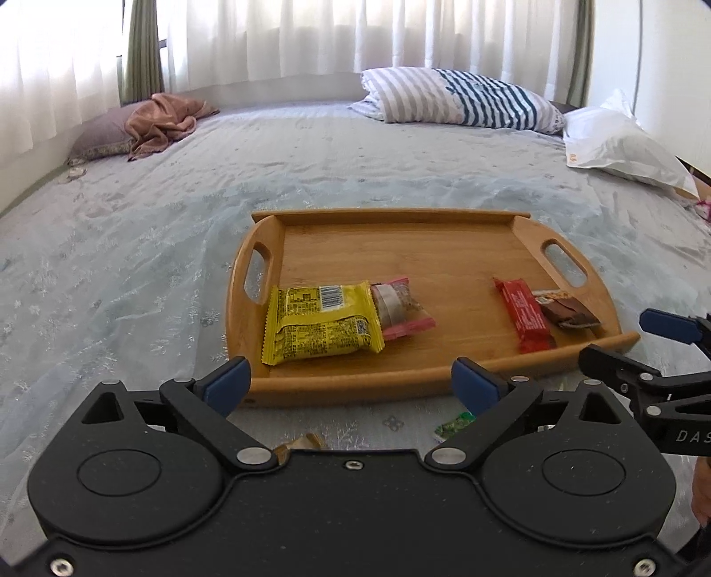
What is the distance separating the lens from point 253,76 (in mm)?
1327

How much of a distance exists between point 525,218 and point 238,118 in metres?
1.130

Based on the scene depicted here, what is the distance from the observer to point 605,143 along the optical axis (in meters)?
0.740

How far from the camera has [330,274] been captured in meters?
0.322

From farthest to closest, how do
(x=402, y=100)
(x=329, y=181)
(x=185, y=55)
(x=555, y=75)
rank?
(x=555, y=75)
(x=185, y=55)
(x=402, y=100)
(x=329, y=181)

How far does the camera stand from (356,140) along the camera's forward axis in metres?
0.811

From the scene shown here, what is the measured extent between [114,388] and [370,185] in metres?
0.491

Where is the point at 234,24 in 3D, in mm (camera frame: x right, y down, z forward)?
(-574, -1219, 1152)

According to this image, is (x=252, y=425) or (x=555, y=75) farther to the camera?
(x=555, y=75)

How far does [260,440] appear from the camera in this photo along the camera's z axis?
0.189 meters

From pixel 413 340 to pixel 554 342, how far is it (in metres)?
0.126

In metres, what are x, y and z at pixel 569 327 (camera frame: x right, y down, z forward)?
(0.190, 0.042, 0.248)

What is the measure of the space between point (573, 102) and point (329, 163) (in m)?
1.716

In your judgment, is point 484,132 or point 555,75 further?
point 555,75

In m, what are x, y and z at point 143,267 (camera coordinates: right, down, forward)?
(-0.235, -0.014, 0.315)

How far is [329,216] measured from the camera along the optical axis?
1.300ft

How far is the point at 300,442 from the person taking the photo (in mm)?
183

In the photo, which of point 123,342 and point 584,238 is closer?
point 123,342

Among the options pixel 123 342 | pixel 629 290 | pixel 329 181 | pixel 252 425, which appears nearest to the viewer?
pixel 252 425

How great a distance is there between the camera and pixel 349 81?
4.588 feet

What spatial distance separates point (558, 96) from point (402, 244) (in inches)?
71.43

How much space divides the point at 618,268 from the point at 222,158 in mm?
786

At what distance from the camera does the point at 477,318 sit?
279 millimetres
